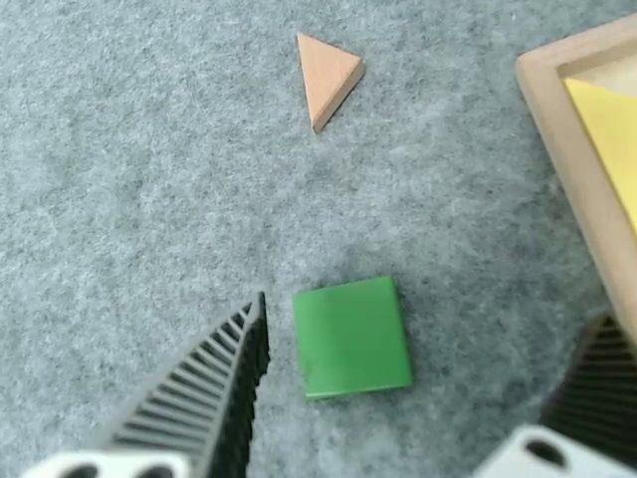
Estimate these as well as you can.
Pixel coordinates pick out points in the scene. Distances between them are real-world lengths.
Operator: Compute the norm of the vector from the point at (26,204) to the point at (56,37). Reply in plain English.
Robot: I'd say 9 centimeters.
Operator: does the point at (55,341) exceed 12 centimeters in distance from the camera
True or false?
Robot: True.
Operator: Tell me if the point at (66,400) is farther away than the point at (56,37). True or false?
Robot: False.
